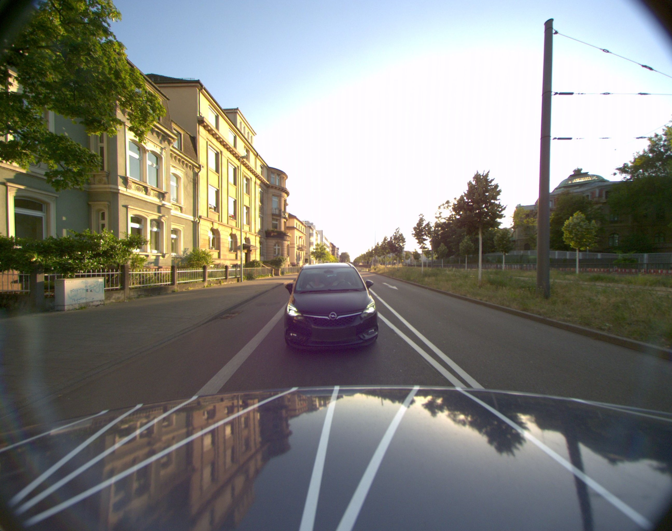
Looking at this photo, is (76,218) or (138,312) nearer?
(138,312)

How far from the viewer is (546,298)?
827 centimetres

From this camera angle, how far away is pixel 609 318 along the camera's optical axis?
6023mm

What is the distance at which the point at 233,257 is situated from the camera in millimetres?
25749

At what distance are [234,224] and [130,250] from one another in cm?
1751

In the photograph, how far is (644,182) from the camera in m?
42.7

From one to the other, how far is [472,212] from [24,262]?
663 inches

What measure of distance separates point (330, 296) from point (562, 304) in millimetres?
7741

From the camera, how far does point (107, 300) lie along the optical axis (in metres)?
8.63

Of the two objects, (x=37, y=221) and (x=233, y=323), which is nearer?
(x=233, y=323)

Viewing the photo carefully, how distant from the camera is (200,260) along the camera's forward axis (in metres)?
18.3

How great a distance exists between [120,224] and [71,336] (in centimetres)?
853

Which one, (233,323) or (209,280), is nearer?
(233,323)

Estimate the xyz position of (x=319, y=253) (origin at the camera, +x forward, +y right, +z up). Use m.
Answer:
(57.90, -4.47, 3.47)

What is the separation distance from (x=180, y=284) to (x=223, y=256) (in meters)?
11.3

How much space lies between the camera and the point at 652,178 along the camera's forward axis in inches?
1600

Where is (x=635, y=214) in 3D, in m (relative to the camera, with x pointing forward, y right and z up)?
(47.12, 59.53, 10.69)

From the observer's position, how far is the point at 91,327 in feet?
20.2

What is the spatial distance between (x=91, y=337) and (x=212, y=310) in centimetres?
341

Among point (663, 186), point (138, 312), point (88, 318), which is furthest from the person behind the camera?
point (663, 186)

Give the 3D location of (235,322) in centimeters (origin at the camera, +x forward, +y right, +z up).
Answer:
(733, -317, -169)

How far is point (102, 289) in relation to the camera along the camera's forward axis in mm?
8210

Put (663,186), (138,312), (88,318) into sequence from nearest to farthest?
1. (88,318)
2. (138,312)
3. (663,186)
